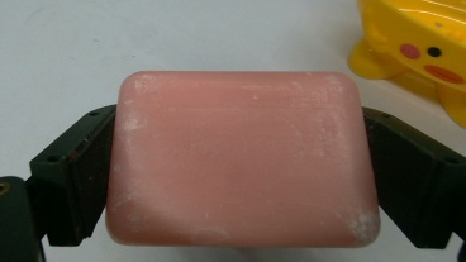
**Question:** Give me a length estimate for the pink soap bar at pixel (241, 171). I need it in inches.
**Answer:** My estimate is 2.9 in.

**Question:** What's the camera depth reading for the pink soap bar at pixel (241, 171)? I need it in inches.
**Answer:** 3.0 in from the camera.

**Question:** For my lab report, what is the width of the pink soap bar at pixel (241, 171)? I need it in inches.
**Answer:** 2.0 in or so.

